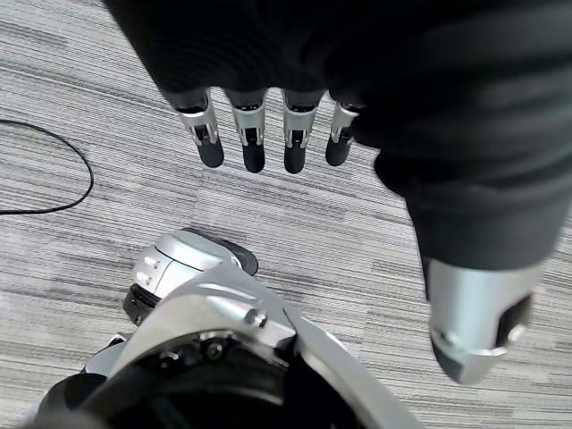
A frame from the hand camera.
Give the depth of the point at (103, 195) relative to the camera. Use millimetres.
539 mm

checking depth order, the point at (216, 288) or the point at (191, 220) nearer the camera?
the point at (216, 288)

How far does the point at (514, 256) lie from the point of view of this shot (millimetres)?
64 mm

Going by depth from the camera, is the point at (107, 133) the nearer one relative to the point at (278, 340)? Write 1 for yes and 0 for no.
0

